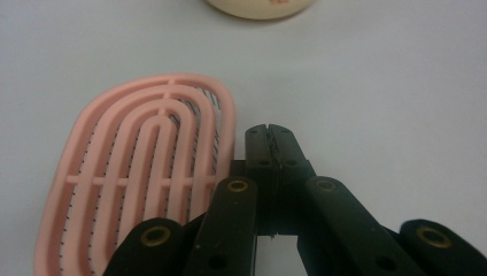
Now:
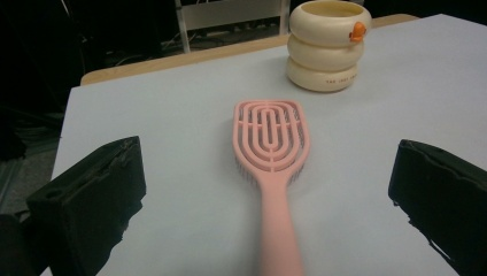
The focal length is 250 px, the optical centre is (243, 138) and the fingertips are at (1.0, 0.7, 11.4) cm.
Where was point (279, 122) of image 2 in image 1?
[171, 172]
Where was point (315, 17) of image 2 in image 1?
out of view
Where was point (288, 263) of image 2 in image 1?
out of view
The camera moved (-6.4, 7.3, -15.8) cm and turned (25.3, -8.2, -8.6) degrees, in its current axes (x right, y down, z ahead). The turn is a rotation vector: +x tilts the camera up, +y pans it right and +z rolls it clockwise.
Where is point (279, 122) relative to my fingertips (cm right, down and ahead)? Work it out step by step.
In image 1: (171, 172)
Lens distortion: small
Corrected for the turn = (171, 172) rotated by (-25.3, 8.2, 8.6) degrees = (186, 286)
Disparity in y = 286 − 122 = 164 px
Pixels from centre = 286 − 138 = 148 px
Depth = (focal length × move down − pixels from centre × move ahead) / disparity = (250 × 7.3 − 148 × (-15.8)) / 164 = (1825 − (-2338.4)) / 164 = 4163.4 / 164 = 25.4 cm
Right of the camera = (x − centre x) × depth / focal length = (279 − 243) × 25.4 / 250 = 3.7 cm
Down from the camera = (y − centre y) × depth / focal length = (122 − 138) × 25.4 / 250 = -1.6 cm
Offset = (right, down, depth) − fingertips = (3.7, -1.6, 25.4) − (1.0, 0.7, 11.4) = (2.7, -2.3, 14.0) cm
Would closing now pinch that exact spot? no
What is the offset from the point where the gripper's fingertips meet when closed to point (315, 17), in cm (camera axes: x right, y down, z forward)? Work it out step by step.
In image 1: out of view, so can't triangulate
Depth by eye ≈ 29.9 cm
Right of the camera = (x − centre x) × depth / focal length = (315 − 243) × 29.9 / 250 = 8.6 cm
Down from the camera = (y − centre y) × depth / focal length = (17 − 138) × 29.9 / 250 = -14.5 cm
Offset = (right, down, depth) − fingertips = (8.6, -14.5, 29.9) − (1.0, 0.7, 11.4) = (7.6, -15.2, 18.5) cm
Would closing now pinch that exact spot? no
